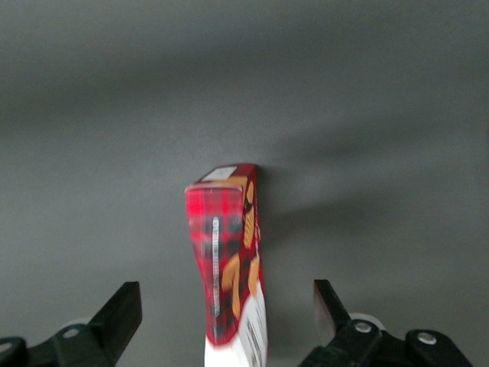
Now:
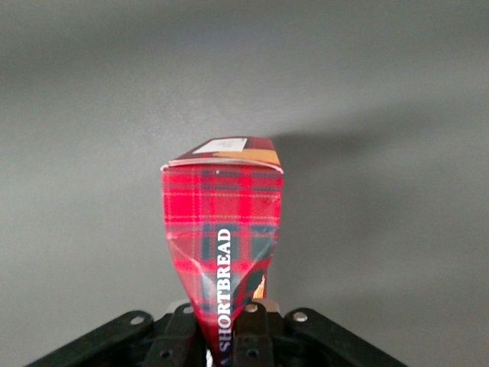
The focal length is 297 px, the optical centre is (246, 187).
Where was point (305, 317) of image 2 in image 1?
on the gripper
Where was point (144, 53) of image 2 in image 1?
[155, 97]
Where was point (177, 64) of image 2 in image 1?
[184, 107]
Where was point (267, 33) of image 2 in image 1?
[264, 82]
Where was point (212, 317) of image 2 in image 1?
moved
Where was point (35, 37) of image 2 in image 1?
[59, 83]
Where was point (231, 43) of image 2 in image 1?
[232, 90]
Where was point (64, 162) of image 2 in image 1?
[80, 191]
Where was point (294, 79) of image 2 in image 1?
[287, 121]
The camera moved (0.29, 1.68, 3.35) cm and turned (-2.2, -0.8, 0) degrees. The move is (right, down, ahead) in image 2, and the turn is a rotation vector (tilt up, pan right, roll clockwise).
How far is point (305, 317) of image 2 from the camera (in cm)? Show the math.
Same point in image 1: it moves with the camera, so can't triangulate
Depth by eye ~ 10.7 cm
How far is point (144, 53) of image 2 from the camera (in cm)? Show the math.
Same point in image 1: (155, 97)
Lens distortion: small
Without the rotation = (155, 97) rotated by (2.2, 0.8, 0) degrees = (158, 85)
Parallax in y = 85 - 53 = 32 px
Pixels from centre = 85 - 187 = -102 px
Depth = (focal length * move down - pixels from centre * move ahead) / parallax = (297 * 1.68 - (-102) * 3.35) / 32 = (498.96 - (-341.7)) / 32 = 840.66 / 32 = 26.3 cm
